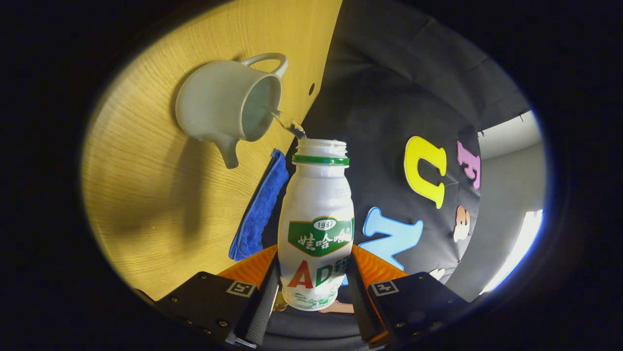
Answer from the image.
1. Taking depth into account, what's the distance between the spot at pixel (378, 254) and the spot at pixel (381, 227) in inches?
4.2 inches
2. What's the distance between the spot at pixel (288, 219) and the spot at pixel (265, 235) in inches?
16.7 inches
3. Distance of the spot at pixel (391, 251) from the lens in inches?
17.1 inches
